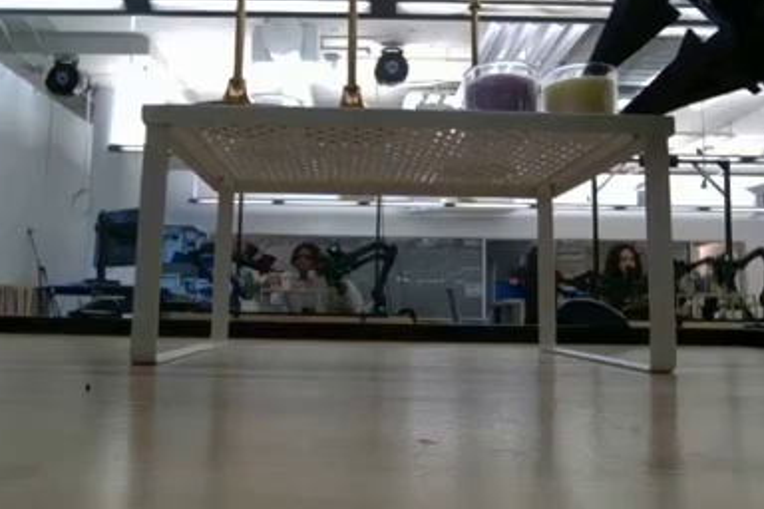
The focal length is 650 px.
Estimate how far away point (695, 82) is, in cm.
39.3
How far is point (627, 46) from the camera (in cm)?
43.9
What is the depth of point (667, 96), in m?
0.397
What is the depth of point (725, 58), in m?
0.359
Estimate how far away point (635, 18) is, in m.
0.426
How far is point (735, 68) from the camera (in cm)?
35.9
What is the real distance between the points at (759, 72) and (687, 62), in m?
0.052
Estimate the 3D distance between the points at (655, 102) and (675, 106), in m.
0.016
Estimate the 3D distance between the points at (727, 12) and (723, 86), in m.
0.046
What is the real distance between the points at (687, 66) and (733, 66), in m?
0.024
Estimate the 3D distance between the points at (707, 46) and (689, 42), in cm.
1.5
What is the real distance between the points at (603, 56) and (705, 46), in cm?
8.9
